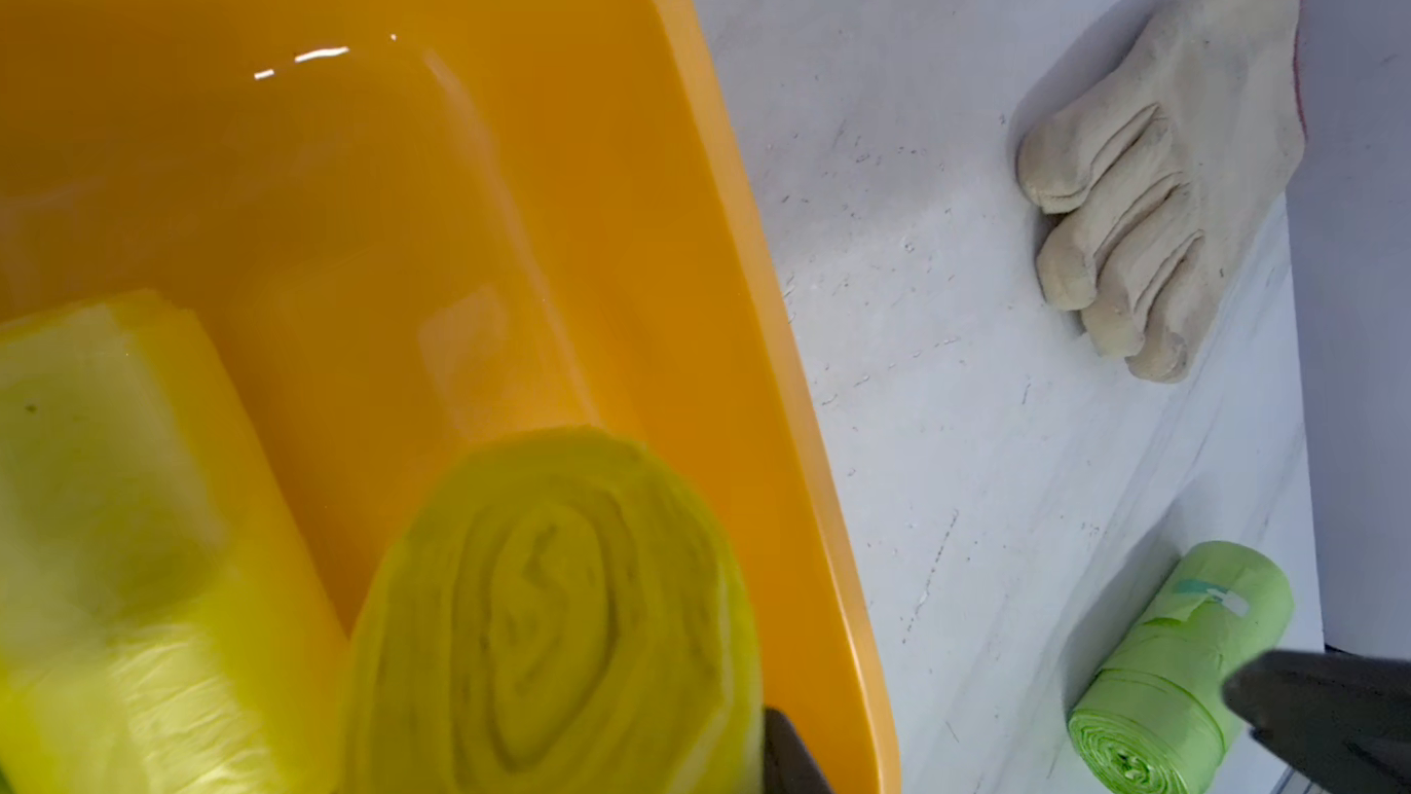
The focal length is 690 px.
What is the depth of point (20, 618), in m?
0.098
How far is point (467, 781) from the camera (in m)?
0.063
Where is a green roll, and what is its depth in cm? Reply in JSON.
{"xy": [1156, 731], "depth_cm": 29.7}
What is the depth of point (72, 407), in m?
0.105
